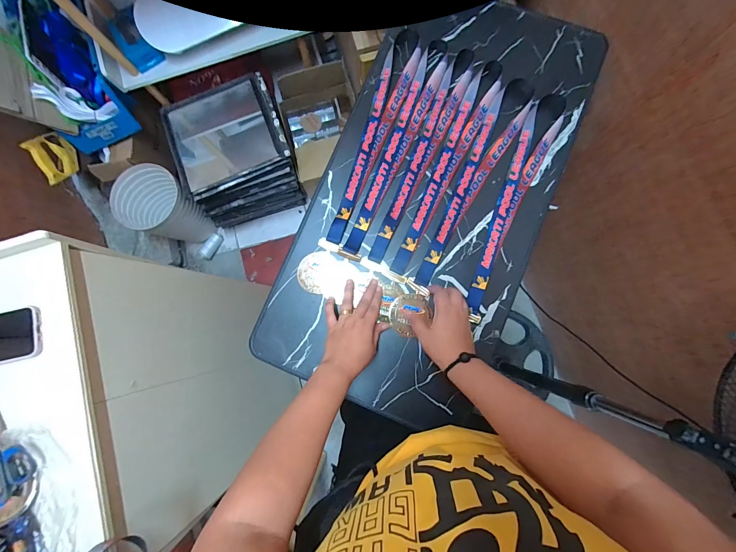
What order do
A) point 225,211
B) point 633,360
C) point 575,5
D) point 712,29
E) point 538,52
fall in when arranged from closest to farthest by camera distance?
1. point 712,29
2. point 538,52
3. point 575,5
4. point 633,360
5. point 225,211

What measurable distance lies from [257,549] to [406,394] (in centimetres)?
33.2

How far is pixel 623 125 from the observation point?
0.678 meters

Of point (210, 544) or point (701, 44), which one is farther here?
point (701, 44)

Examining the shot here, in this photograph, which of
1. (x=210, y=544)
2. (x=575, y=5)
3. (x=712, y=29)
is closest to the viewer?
(x=210, y=544)

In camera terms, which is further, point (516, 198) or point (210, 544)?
point (516, 198)

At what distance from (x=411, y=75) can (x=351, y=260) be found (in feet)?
1.251

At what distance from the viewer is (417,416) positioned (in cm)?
56.5

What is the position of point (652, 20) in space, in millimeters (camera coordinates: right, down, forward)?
(498, -447, 577)

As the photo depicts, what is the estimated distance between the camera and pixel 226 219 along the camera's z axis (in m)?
1.256

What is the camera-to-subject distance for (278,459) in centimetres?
35.8

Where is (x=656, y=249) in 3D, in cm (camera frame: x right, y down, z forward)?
(60.5, -5.6, 69.2)

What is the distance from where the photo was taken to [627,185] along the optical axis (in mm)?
714

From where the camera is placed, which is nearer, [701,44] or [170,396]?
[701,44]

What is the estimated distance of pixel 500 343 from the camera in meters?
1.174

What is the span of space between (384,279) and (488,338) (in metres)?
0.206

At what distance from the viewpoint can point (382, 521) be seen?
26.8 centimetres

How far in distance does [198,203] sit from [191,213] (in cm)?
5.1

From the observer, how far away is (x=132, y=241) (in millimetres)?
1290

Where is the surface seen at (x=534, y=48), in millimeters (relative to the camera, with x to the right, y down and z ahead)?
(329, -450, 651)

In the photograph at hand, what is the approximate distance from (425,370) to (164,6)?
121.2cm

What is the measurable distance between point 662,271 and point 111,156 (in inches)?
61.42

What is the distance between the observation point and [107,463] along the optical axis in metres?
0.483
